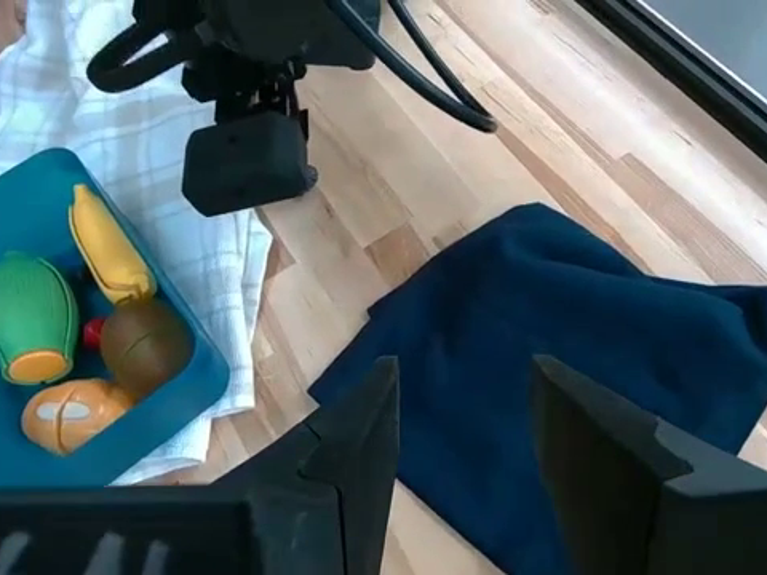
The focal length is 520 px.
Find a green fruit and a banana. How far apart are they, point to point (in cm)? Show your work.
Green fruit: at (29, 312), depth ≈ 30.1 cm
Banana: at (109, 248), depth ≈ 32.1 cm
Difference across the image ≈ 5.2 cm
Depth difference = 32.1 − 30.1 = 2.0 cm
Distance = √(difference across the image² + depth difference²) = √(5.2² + 2.0²) = 5.6 cm
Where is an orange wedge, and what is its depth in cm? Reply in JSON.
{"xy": [67, 411], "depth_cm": 28.3}
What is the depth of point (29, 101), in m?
0.44
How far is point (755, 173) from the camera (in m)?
0.37
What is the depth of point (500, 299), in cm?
32.2
